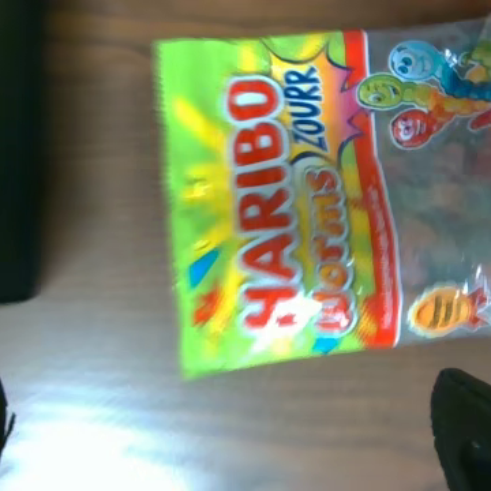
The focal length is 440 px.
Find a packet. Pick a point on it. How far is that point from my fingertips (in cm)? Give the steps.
Where the fingertips would meet: pixel (210, 405), depth ≈ 9.5 cm
Packet: pixel (404, 191), depth ≈ 17.6 cm
Ahead = object depth - fingertip depth = 17.6 - 9.5 = 8.1 cm
Right of the fingertips ≈ 7.7 cm
Down from the fingertips ≈ -5.5 cm
Total distance = √(ahead² + right² + down²) = √(8.1² + 7.7² + (-5.5)²) = 12.5 cm
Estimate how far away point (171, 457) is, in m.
0.190
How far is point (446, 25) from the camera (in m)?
0.191
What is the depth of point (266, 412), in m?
0.189
